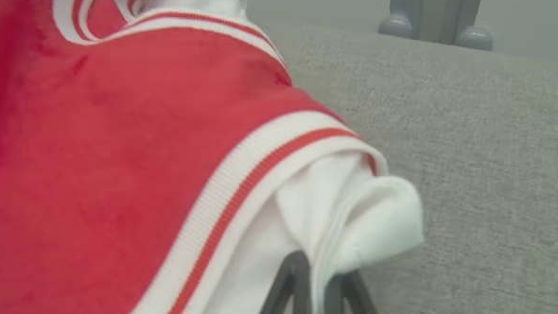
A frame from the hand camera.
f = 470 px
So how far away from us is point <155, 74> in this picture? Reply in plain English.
16.5 cm.
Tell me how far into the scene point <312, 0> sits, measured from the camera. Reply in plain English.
The depth is 58.8 cm.
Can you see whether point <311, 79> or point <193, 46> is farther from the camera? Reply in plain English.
Point <311, 79>, by depth.
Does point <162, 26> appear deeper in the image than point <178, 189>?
yes
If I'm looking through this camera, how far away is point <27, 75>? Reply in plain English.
Estimated at 18.9 cm.
